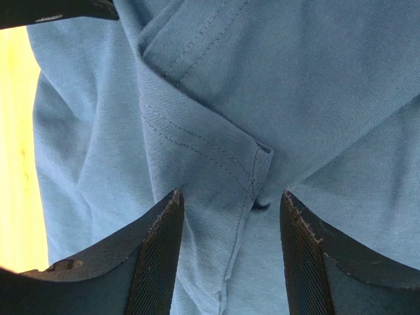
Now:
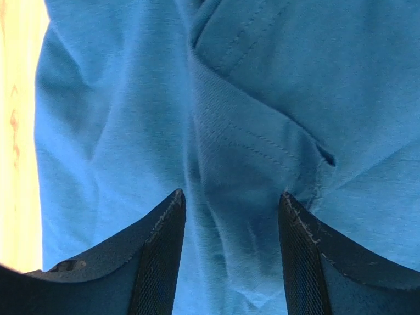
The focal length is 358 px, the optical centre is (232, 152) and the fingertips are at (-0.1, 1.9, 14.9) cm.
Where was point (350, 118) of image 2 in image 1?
[286, 126]
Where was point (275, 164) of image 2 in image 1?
[225, 173]
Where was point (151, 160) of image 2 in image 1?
[126, 181]
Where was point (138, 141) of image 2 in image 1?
[114, 165]
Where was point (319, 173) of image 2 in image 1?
[264, 182]
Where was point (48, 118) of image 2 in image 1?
[43, 147]
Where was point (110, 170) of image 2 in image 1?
[93, 191]
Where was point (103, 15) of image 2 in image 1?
[76, 57]
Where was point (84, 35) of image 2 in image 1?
[62, 75]
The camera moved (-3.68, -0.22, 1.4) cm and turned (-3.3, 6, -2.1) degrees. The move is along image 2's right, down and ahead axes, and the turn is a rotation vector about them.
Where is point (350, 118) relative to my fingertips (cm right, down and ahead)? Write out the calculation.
Match in image 1: (286, 126)
Lens distortion: small
Without the rotation = (286, 126) rotated by (3.3, -6, 2.1) degrees = (250, 107)
Shift in x = 250 − 350 = -100 px
Pixels from centre = 250 − 232 = 18 px
Depth = (focal length × move right − pixels from centre × move ahead) / shift = (358 × (-3.68) − 18 × 1.4) / (-100) = (-1317.44 − 25.2) / (-100) = -1342.64 / (-100) = 13.4 cm
Right of the camera = (x − centre x) × depth / focal length = (350 − 232) × 13.4 / 358 = 4.4 cm
Down from the camera = (y − centre y) × depth / focal length = (118 − 152) × 13.4 / 358 = -1.3 cm
Offset = (right, down, depth) − fingertips = (4.4, -1.3, 13.4) − (-0.1, 1.9, 14.9) = (4.5, -3.2, -1.5) cm
Between the fingers? no
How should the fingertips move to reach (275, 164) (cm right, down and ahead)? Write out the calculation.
Match in image 1: (225, 173)
Lens distortion: small
Without the rotation = (225, 173) rotated by (3.3, -6, 2.1) degrees = (187, 151)
Shift in x = 187 − 275 = -88 px
Pixels from centre = 187 − 232 = -45 px
Depth = (focal length × move right − pixels from centre × move ahead) / shift = (358 × (-3.68) − (-45) × 1.4) / (-88) = (-1317.44 − (-63)) / (-88) = -1254.44 / (-88) = 14.3 cm
Right of the camera = (x − centre x) × depth / focal length = (275 − 232) × 14.3 / 358 = 1.7 cm
Down from the camera = (y − centre y) × depth / focal length = (164 − 152) × 14.3 / 358 = 0.5 cm
Offset = (right, down, depth) − fingertips = (1.7, 0.5, 14.3) − (-0.1, 1.9, 14.9) = (1.8, -1.4, -0.6) cm
Between the fingers? maybe
